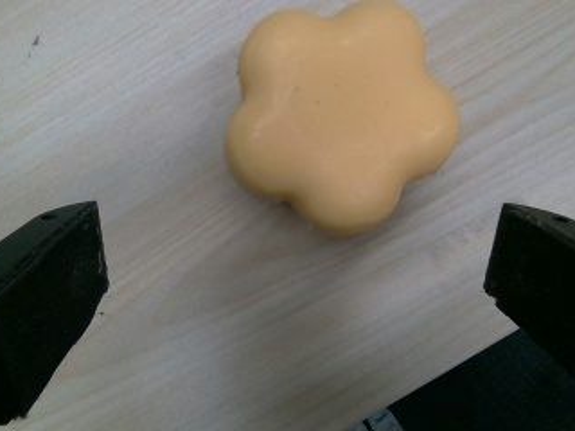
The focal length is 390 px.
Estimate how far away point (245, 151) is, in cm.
10.3
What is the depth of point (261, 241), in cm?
13.6
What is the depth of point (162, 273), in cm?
13.7
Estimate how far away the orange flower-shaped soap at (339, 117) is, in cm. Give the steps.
Physical span ≈ 6.1 cm
Edge pixels: (232, 117), (459, 117)
Span in the image = 459 - 232 = 227 px
Depth = focal length × physical span / span in the image = 390 × 6.1 / 227 = 10.5 cm
